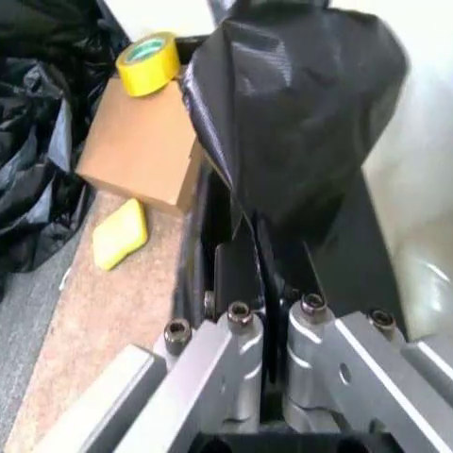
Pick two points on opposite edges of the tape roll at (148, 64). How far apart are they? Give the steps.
True size ≈ 11.4 cm
Edge pixels: (121, 78), (176, 51)
Size in the image = √((176 − 121)² + (78 − 51)²) = 61 px
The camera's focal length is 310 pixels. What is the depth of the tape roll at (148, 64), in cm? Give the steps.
Depth = focal length × true size ÷ size in the image = 310 × 11.4 ÷ 61 = 57.9 cm
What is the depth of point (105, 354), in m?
0.54
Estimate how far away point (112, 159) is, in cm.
60.2
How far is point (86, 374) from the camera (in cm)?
54.8
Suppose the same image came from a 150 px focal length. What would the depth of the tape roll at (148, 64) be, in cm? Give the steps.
Depth = focal length × true size ÷ size in the image = 150 × 11.4 ÷ 61 = 28.0 cm
